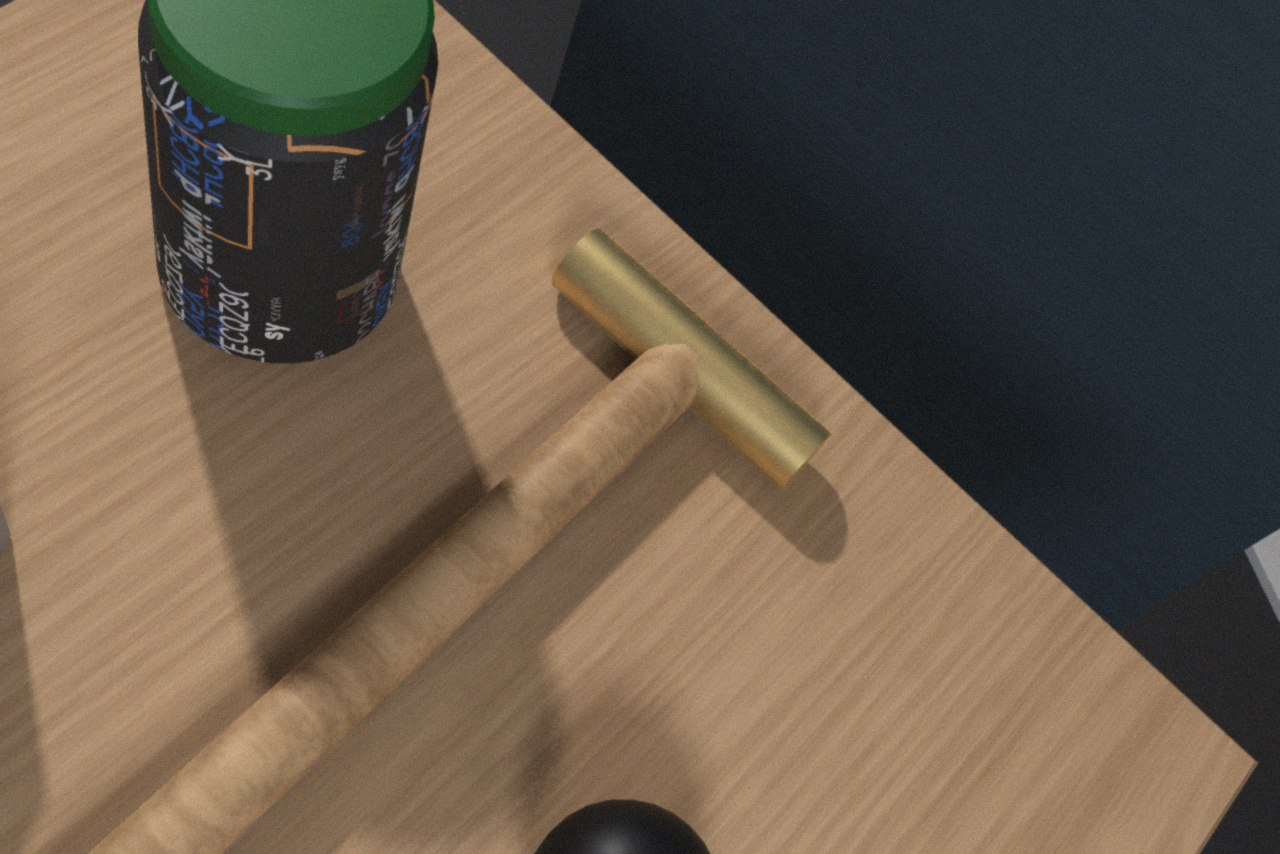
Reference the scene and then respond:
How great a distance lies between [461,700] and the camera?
43.8 cm

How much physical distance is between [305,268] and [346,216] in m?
0.03

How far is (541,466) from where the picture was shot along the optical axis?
0.45m

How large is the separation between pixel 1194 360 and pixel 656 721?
0.44 meters

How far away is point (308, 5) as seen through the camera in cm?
37.3

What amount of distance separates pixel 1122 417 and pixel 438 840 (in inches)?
21.11

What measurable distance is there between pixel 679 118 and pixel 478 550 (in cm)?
54.9

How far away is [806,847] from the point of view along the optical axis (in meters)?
0.44

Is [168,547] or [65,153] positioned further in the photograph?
[65,153]

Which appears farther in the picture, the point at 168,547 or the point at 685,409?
the point at 685,409

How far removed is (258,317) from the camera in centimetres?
44.2

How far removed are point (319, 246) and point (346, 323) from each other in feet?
0.17

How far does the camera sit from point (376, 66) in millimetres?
370

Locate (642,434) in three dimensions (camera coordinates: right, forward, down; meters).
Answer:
(0.001, 0.473, 0.003)

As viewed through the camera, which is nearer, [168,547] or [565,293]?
[168,547]

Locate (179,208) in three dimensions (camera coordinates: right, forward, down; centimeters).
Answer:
(-13.3, 40.9, -6.3)

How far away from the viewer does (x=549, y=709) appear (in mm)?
444

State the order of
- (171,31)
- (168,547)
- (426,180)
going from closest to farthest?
(171,31) → (168,547) → (426,180)

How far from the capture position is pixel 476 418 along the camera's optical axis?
1.587 feet

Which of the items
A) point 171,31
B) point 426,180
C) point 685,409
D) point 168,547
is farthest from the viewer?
point 426,180

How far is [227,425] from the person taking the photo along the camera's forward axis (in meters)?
0.46

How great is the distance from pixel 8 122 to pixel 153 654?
201 millimetres

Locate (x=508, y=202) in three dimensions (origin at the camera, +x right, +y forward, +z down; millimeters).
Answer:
(-49, 528, -84)
